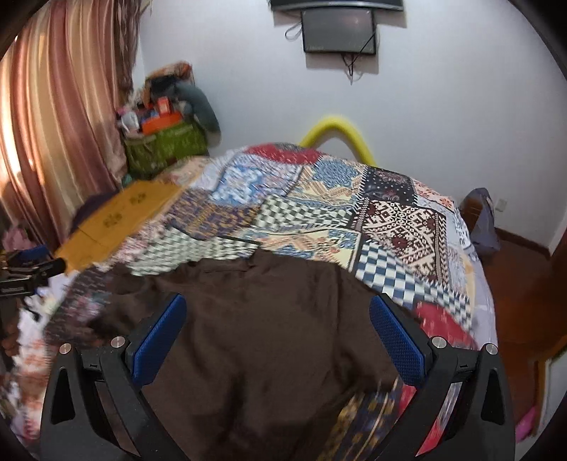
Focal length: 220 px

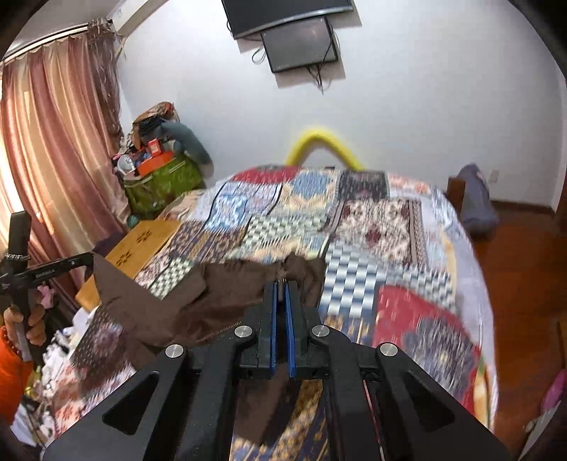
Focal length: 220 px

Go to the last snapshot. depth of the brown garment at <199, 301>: 0.351 m
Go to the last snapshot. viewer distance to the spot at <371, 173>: 0.611 m
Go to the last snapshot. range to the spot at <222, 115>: 1.367 m
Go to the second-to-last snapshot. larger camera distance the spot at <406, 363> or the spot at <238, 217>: the spot at <238, 217>
